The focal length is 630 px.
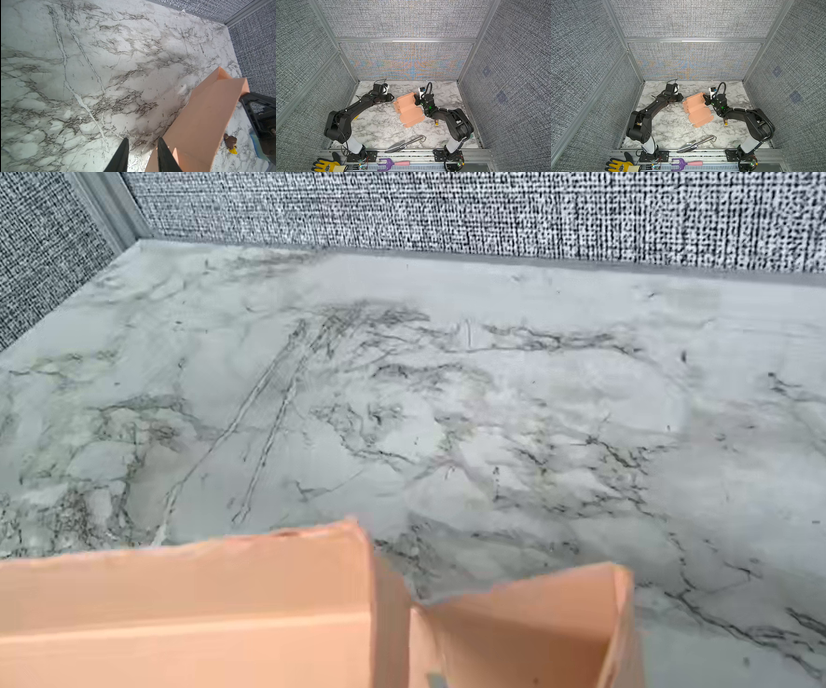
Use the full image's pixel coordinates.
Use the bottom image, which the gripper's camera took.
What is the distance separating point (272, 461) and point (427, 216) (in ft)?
0.779

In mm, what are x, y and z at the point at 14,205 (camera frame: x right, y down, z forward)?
(-425, -224, 635)

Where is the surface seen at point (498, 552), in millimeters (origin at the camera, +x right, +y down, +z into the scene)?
(40, 53, 302)

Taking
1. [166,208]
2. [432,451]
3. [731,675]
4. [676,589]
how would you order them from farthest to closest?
[166,208] → [432,451] → [676,589] → [731,675]

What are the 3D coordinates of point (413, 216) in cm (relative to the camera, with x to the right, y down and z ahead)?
(-0.1, -16.7, 51.5)

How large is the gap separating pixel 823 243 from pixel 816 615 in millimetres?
219

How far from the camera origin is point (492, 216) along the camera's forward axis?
0.475 m

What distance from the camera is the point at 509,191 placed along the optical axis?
1.486 ft

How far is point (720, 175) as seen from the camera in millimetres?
369

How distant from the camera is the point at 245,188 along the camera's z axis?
0.601 m

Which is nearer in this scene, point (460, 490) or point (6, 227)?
point (460, 490)

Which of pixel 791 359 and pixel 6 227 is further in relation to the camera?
pixel 6 227

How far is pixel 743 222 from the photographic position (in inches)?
14.97

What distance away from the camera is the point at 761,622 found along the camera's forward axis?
248 mm

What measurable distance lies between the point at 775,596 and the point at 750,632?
0.059 feet

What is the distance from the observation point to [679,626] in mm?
256

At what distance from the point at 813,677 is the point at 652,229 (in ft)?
0.895

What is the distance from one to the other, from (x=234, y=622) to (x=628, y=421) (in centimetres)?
25.0

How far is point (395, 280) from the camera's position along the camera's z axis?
1.611 feet

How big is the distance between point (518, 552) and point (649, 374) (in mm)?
125

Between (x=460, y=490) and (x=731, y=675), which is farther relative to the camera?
(x=460, y=490)

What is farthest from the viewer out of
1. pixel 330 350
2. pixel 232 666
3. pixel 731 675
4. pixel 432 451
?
pixel 330 350

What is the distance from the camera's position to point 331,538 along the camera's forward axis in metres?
0.113
